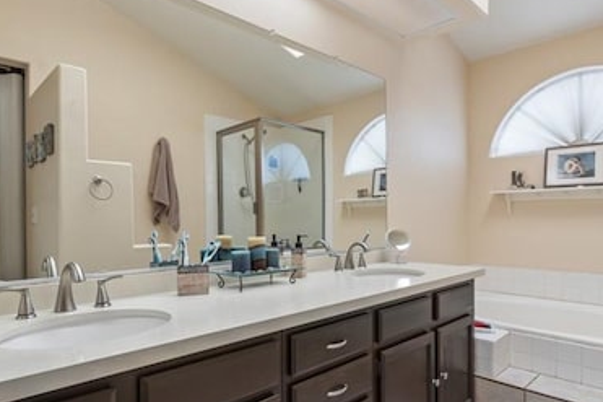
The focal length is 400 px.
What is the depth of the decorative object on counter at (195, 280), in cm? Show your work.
Endpoints: (176, 280), (210, 280)
True span ≈ 13.1 cm
Apparent span = 210 − 176 = 34 px
Depth = focal length × true span / apparent span = 400 × 13.1 / 34 = 154.1 cm
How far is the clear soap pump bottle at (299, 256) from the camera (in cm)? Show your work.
Endpoints: (297, 234), (299, 278)
True span ≈ 22.2 cm
Apparent span = √((299 − 297)² + (278 − 234)²) = 44 px
Depth = focal length × true span / apparent span = 400 × 22.2 / 44 = 201.8 cm
